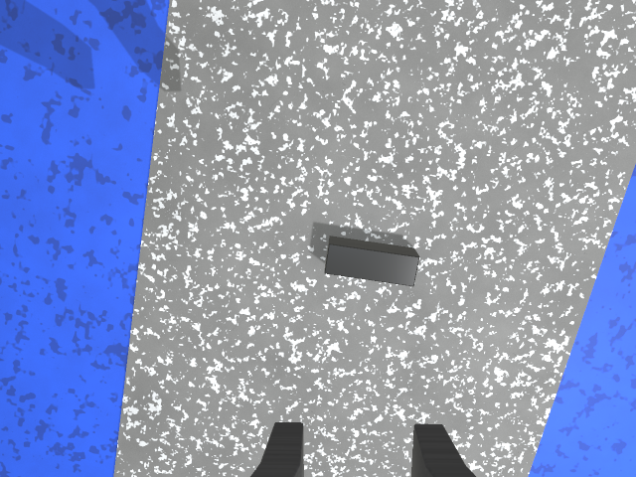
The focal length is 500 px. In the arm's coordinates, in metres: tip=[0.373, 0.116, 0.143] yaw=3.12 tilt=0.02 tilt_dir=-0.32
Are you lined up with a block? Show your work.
Block: at (372, 260)
Going straight down, the gripper lands at: (345, 260)
Offset right in the image ≈ 0.019 m
Offset up in the image ≈ -0.001 m
Image right, in the arm's axes = (cos(yaw), sin(yaw)) = (cos(3.12), sin(3.12)) = (-1.000, 0.022)
Image up, in the arm's axes = (-sin(yaw), cos(yaw)) = (-0.022, -1.000)
Move = offset right × image right + offset up × image up = 0.019 × (-1.000, 0.022) + (-0.001) × (-0.022, -1.000) = (-0.019, 0.001) m
Goal = tip + move = (0.373, 0.116) + (-0.019, 0.001) = (0.354, 0.117) m
Length of the move = √((-0.019)² + 0.001²) = 0.019 m
Lined up (within 0.02 m)? 0.019 < 0.02, so yes
